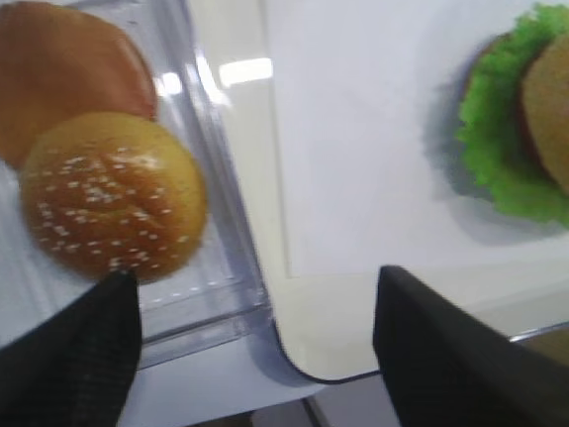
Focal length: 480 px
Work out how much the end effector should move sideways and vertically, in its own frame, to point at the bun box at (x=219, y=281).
left by 19 mm / down by 72 mm
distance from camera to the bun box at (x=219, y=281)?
281 mm
